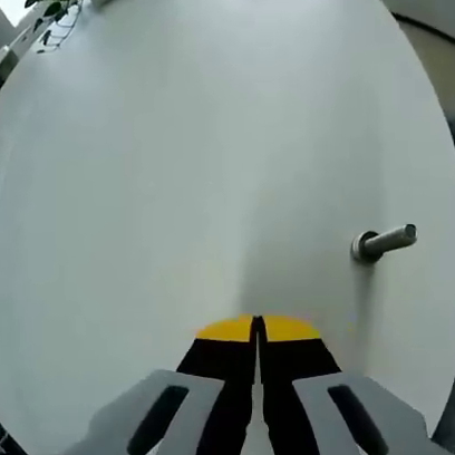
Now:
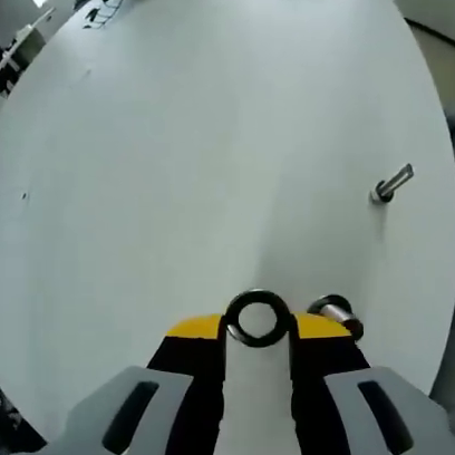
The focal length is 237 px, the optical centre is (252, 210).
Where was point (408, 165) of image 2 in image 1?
[408, 226]
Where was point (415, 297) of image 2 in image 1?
[409, 365]
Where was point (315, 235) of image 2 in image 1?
[274, 311]
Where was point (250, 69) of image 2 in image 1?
[191, 83]
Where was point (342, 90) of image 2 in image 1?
[311, 98]
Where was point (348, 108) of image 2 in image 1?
[319, 122]
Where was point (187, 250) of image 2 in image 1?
[127, 325]
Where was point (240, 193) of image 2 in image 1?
[176, 258]
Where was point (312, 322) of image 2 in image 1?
on the gripper
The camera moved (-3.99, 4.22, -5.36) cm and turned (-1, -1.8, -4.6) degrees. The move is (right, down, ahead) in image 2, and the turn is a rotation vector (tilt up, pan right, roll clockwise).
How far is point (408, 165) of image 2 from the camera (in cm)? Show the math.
Match in image 1: (408, 226)
Lens distortion: too large to triangulate
Estimated depth ≈ 13.7 cm
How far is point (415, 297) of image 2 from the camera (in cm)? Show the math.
Match in image 1: (409, 365)
Lens distortion: too large to triangulate
Estimated depth ≈ 17.0 cm
